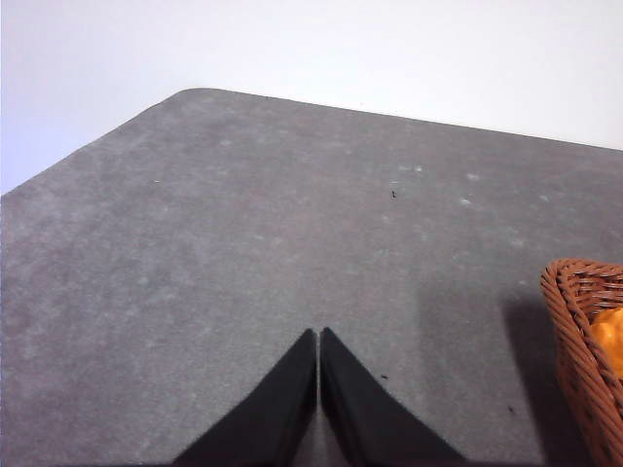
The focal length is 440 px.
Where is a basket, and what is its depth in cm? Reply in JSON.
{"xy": [584, 350], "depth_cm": 21.7}
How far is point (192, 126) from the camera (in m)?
0.597
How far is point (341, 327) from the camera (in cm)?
30.5
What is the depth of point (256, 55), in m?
0.710
